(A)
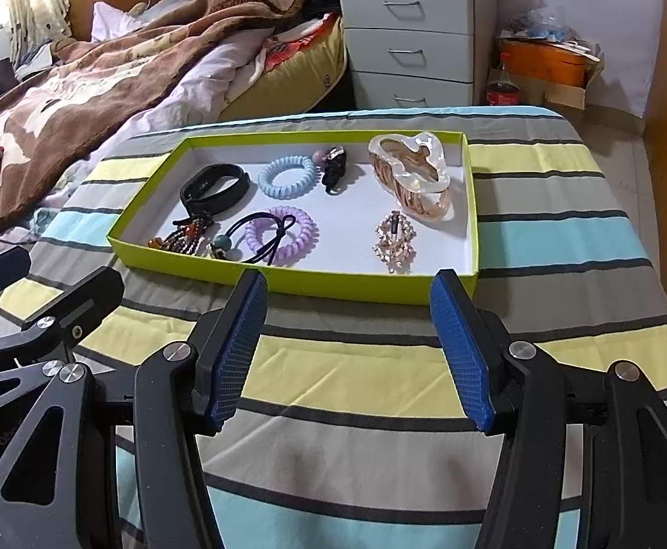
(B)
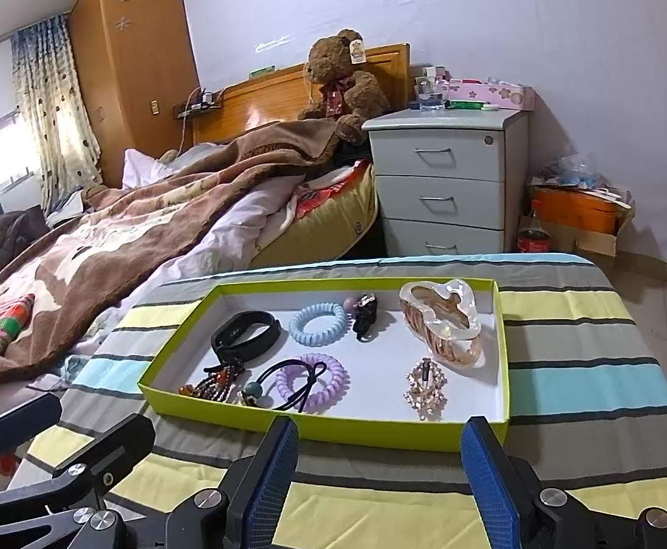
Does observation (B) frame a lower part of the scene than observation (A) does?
no
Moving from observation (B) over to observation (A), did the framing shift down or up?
down
